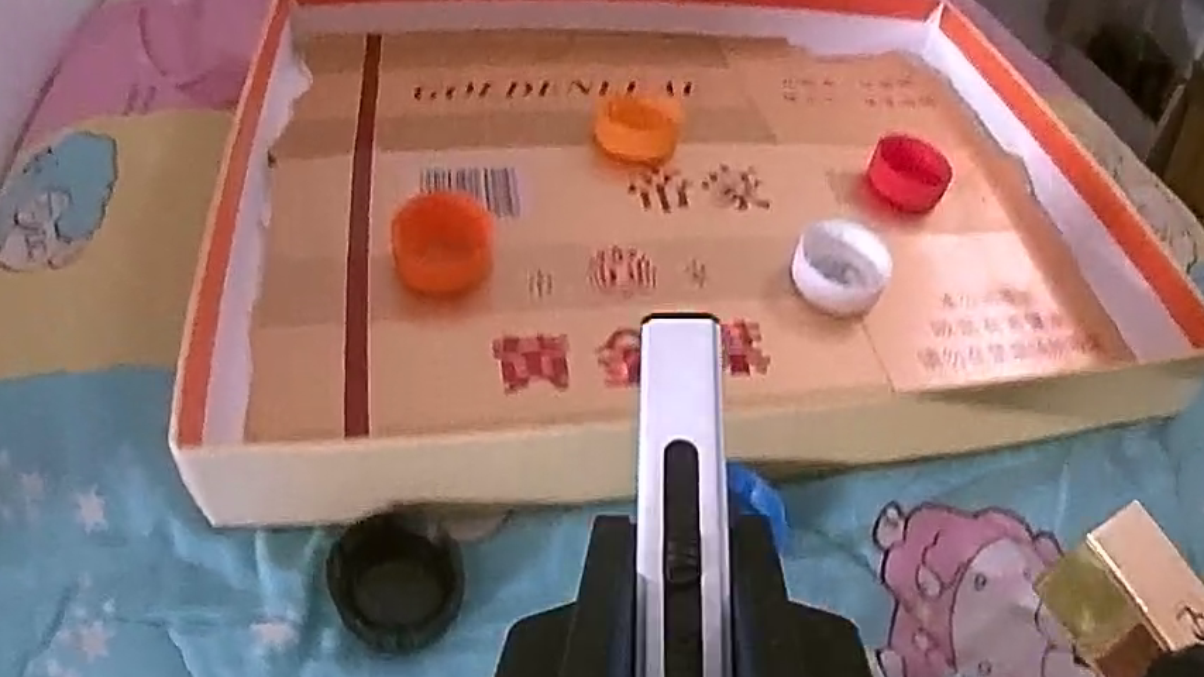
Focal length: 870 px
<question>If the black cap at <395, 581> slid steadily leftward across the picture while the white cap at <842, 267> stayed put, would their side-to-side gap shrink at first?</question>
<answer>No.</answer>
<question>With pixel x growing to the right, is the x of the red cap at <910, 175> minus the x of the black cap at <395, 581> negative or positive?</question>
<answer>Positive.</answer>
